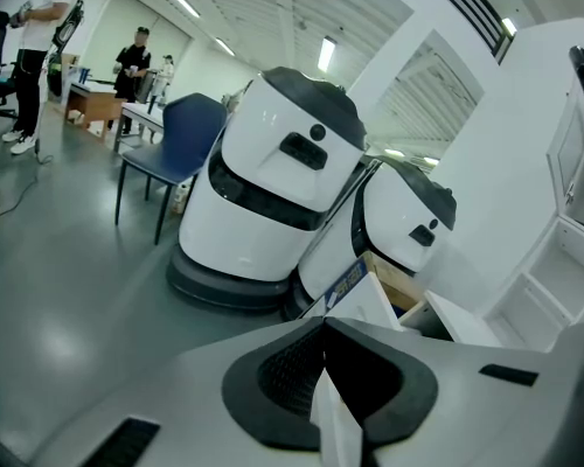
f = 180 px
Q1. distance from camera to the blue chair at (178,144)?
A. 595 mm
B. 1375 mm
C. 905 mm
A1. C

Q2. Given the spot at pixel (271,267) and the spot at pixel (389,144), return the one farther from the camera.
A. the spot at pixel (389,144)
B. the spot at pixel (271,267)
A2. A

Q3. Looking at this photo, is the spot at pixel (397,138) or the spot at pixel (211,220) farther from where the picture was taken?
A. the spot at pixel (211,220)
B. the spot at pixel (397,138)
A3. B

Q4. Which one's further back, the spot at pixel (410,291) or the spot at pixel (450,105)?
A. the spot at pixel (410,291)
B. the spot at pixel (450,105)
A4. B

